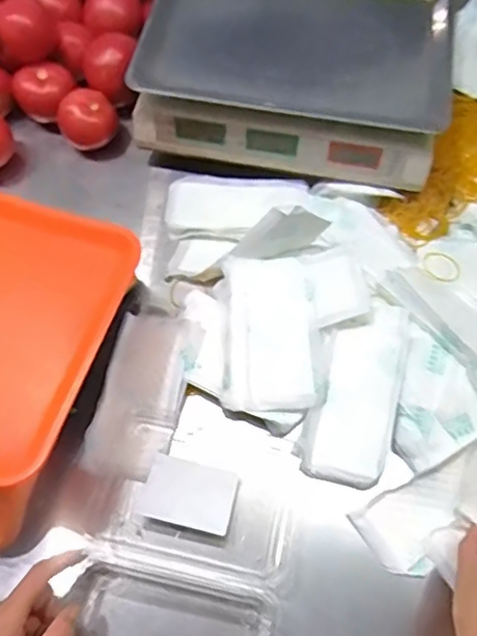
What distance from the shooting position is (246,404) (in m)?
0.550

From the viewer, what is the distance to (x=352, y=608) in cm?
50.6

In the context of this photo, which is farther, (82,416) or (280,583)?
(82,416)

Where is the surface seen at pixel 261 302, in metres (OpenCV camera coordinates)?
(0.023, -0.016, 0.580)

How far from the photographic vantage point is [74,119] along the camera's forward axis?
666mm

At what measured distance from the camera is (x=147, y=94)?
2.063 ft

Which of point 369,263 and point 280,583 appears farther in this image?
point 369,263

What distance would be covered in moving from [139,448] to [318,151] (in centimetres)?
36.2

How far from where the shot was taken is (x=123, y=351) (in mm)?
579

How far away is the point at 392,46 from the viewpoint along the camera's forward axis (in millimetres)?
647

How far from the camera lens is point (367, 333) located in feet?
1.866

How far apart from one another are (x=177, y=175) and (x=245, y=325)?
237 millimetres

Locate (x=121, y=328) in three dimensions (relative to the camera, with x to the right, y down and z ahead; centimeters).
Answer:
(-11.8, 1.0, 59.3)

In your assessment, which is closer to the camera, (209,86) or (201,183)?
(209,86)

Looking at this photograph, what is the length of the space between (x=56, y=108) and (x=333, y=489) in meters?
0.534

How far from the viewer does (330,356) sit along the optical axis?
0.568 m

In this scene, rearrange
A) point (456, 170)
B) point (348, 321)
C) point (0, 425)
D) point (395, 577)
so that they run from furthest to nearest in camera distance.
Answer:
point (456, 170)
point (348, 321)
point (395, 577)
point (0, 425)

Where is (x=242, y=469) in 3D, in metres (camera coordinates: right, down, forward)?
(0.004, 0.143, 0.551)

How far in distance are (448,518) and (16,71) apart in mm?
687

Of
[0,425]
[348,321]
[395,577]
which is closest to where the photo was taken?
[0,425]

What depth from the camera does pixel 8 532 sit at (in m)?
0.493

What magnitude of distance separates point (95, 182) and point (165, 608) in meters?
0.489

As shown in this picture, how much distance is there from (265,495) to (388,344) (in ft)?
0.599
